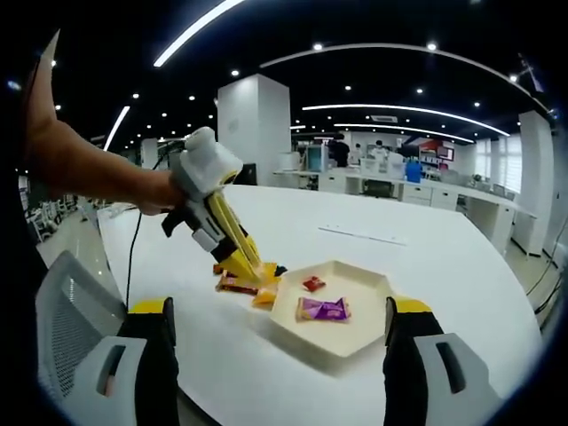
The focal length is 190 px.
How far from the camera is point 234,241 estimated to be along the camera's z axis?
9.58 inches

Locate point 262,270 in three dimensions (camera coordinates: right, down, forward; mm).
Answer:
(-27, 77, 262)

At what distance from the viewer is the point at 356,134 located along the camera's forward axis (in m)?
5.453

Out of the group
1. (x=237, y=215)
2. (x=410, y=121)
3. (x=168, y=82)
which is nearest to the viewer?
(x=237, y=215)

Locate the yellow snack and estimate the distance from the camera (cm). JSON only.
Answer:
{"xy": [264, 296], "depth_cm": 29.6}

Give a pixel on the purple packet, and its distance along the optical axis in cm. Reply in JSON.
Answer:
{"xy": [322, 309], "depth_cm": 25.6}

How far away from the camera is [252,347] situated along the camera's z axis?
213 mm

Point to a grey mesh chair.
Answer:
[67,328]

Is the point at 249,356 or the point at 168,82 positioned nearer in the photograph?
the point at 249,356

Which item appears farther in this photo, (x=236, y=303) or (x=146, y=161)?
(x=146, y=161)

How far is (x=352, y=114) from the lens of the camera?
502.5cm

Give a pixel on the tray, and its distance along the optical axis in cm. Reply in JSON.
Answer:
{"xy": [355, 342], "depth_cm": 20.3}

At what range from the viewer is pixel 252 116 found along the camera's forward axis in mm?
2668

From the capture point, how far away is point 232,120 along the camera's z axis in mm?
2895

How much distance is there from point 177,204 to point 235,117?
125.81 inches

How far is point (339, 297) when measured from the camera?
11.84 inches

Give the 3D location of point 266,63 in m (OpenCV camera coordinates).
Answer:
(-0.242, -2.611, 2.390)

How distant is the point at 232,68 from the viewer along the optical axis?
254.5cm

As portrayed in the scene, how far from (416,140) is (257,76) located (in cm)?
545.7

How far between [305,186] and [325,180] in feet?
4.106

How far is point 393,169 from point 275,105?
2242 millimetres
